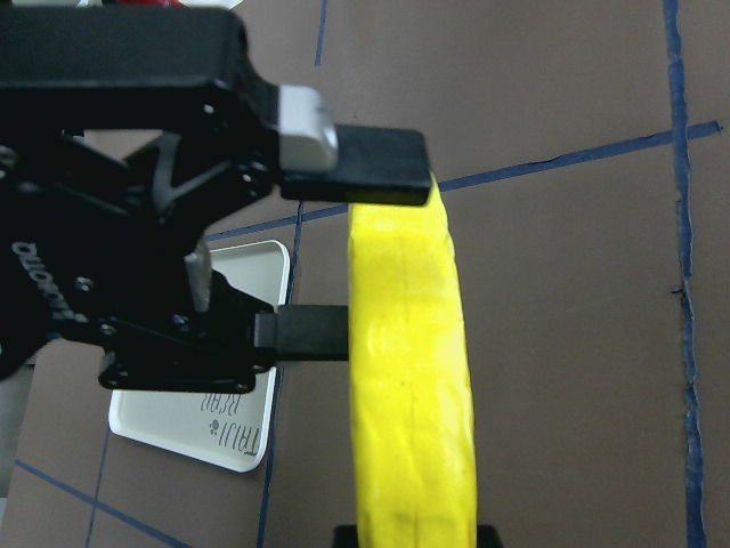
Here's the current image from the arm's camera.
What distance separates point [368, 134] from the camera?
147 millimeters
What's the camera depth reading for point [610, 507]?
345 millimeters
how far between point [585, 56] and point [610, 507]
341 millimeters
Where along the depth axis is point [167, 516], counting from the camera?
672 millimeters
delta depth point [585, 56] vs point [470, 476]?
301 millimeters
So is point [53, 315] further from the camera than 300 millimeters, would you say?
no
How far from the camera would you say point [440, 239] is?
157 millimeters
